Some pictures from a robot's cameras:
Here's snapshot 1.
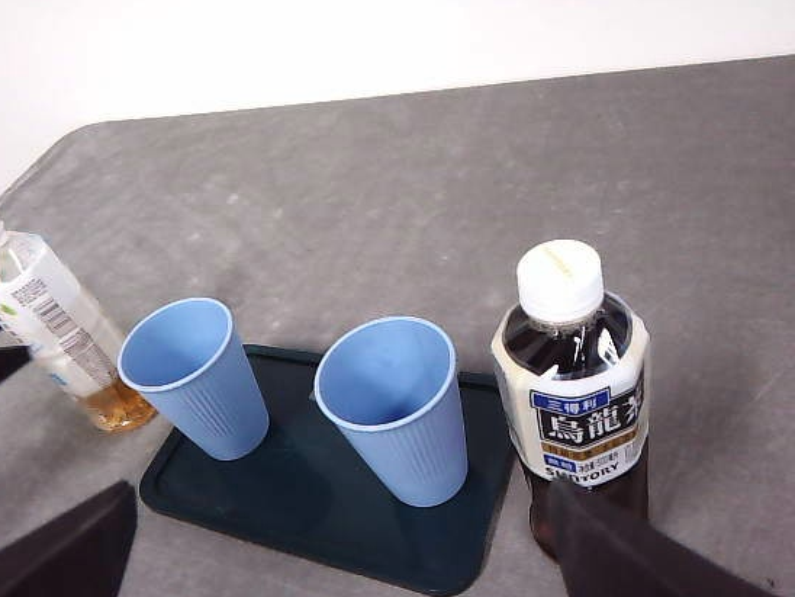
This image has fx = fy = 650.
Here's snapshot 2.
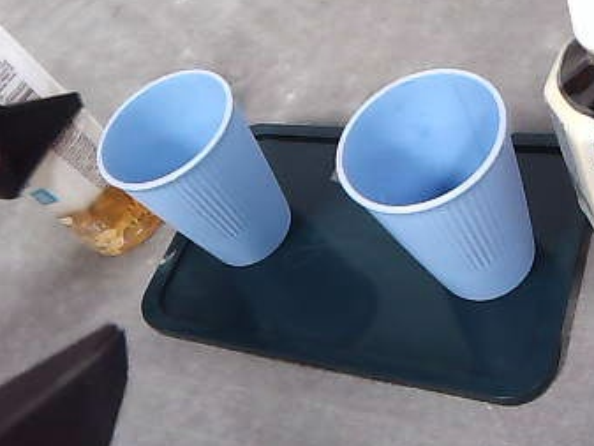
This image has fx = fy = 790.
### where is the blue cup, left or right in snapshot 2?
right

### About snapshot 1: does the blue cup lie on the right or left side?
left

